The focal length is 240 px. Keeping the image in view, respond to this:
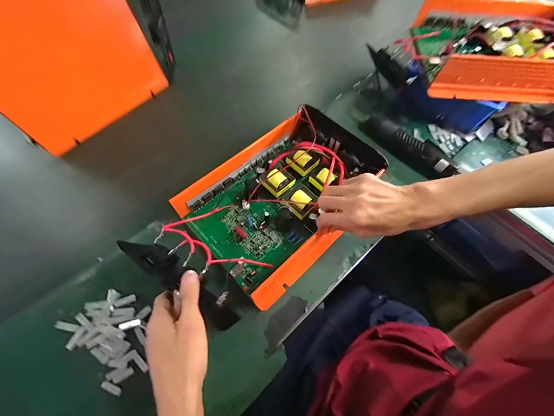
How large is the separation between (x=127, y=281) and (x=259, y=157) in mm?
300

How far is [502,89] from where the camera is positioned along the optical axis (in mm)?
456

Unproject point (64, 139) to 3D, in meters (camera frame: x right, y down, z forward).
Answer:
(-0.417, -0.134, 0.474)

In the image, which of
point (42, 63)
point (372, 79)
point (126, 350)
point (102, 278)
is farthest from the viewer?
point (372, 79)

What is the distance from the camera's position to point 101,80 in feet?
1.624

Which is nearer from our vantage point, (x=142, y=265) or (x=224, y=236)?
(x=142, y=265)

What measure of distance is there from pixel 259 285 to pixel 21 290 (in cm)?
85.0

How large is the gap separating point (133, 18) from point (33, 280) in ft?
2.784

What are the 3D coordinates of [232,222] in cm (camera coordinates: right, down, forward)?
(-7.5, 2.5, 40.6)

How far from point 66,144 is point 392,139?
65.3 cm

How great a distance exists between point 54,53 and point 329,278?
637 mm

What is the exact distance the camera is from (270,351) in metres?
0.353

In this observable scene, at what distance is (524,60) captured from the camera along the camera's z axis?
1.351 feet

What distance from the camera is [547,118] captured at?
52.0 cm

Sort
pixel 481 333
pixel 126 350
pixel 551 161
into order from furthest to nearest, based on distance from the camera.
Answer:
pixel 481 333
pixel 126 350
pixel 551 161

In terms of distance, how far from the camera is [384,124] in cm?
50.7

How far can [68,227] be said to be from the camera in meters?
1.013

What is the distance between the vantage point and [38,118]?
0.436 m

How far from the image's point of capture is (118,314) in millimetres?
356

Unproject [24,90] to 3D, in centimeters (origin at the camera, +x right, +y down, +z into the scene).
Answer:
(-43.3, -20.2, 41.5)

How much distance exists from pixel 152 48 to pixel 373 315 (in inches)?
29.55

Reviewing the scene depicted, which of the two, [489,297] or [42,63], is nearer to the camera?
[42,63]

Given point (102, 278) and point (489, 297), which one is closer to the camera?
point (102, 278)
